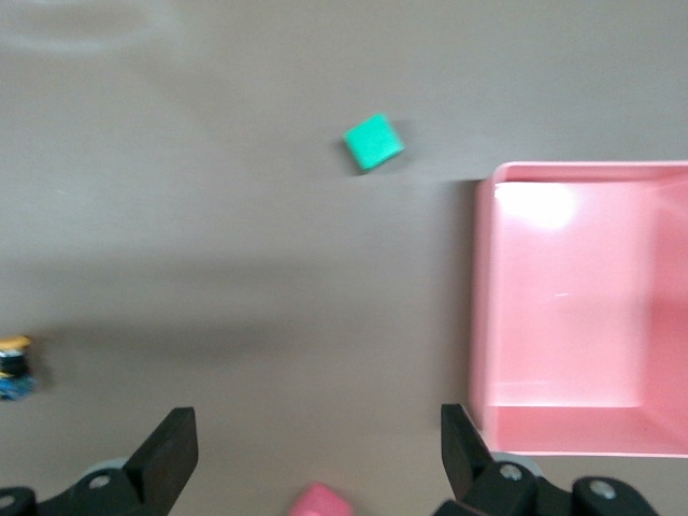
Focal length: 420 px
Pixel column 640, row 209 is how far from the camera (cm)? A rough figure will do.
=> 52 cm
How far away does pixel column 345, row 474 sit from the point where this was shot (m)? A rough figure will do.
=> 0.57 m
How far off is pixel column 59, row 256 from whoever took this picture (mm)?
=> 554 mm
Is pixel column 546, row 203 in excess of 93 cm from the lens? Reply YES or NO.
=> NO
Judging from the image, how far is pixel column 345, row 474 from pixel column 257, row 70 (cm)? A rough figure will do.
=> 55 cm
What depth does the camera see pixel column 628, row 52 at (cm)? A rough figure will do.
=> 50 cm
